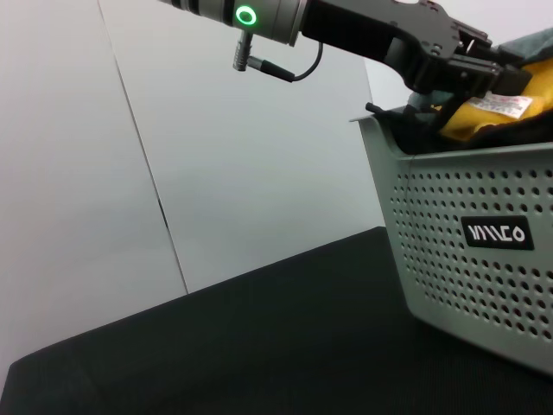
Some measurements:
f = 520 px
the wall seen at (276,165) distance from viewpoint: 0.826m
